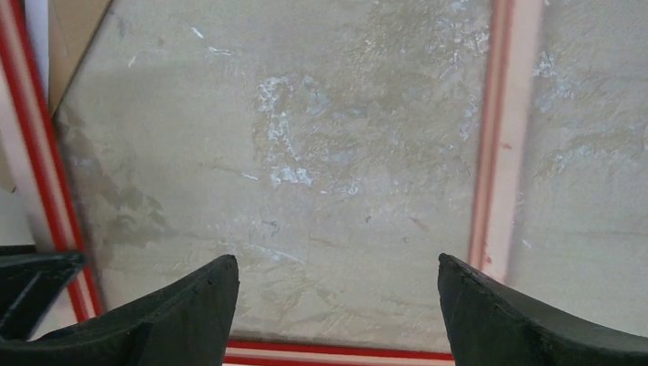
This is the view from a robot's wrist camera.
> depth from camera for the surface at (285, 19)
approx. 246 millimeters
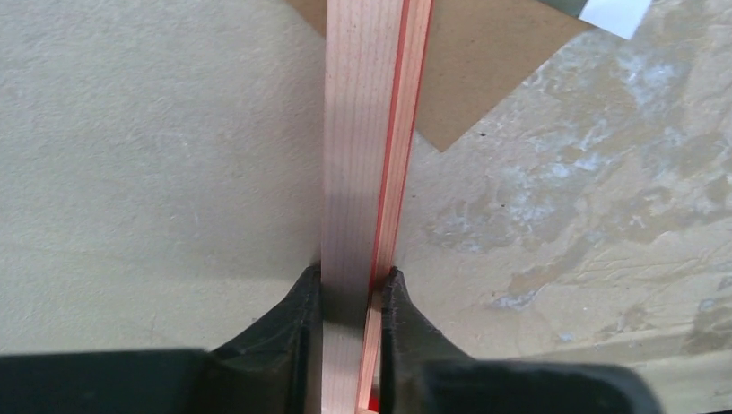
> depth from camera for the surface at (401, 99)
approx. 103 millimeters
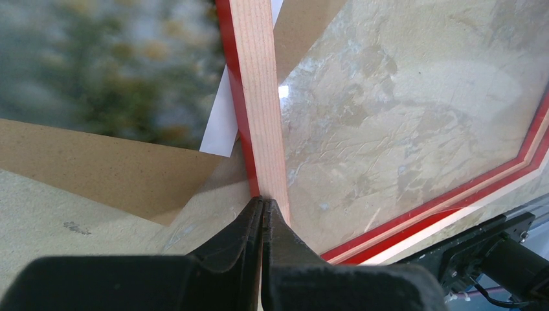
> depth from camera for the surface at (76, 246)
approx. 137 millimeters
